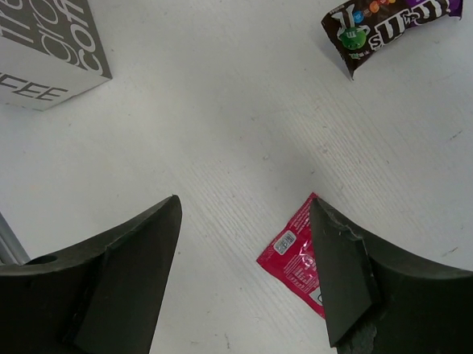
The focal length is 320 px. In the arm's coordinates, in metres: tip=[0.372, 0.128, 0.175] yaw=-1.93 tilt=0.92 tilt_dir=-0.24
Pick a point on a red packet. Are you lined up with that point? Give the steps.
Red packet: pixel (287, 258)
Where the gripper would land if lowered vertically: (276, 190)
Offset right in the picture ≈ 0.011 m
Offset up in the picture ≈ -0.064 m
Picture right, in the arm's axes = (cos(yaw), sin(yaw)) = (cos(-1.93), sin(-1.93)) = (-0.352, -0.936)
Picture up, in the arm's axes = (-sin(yaw), cos(yaw)) = (0.936, -0.352)
Move = offset right × picture right + offset up × picture up = 0.011 × (-0.352, -0.936) + (-0.064) × (0.936, -0.352) = (-0.064, 0.012) m
New position = tip + move = (0.372, 0.128) + (-0.064, 0.012) = (0.308, 0.140) m
Length of the move = √((-0.064)² + 0.012²) = 0.065 m
Lined up (within 0.02 m)? 0.065 ≥ 0.02, so no
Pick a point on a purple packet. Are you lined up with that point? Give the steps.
Purple packet: pixel (408, 0)
Where the gripper would land if lowered vertically: (276, 190)
Offset right in the picture ≈ 0.111 m
Offset up in the picture ≈ 0.158 m
Picture right, in the arm's axes = (cos(yaw), sin(yaw)) = (cos(-1.93), sin(-1.93)) = (-0.352, -0.936)
Picture up, in the arm's axes = (-sin(yaw), cos(yaw)) = (0.936, -0.352)
Move = offset right × picture right + offset up × picture up = 0.111 × (-0.352, -0.936) + 0.158 × (0.936, -0.352) = (0.109, -0.160) m
New position = tip + move = (0.372, 0.128) + (0.109, -0.160) = (0.481, -0.032) m
Length of the move = √(0.109² + (-0.160)²) = 0.194 m
Lined up (within 0.02 m)? 0.194 ≥ 0.02, so no
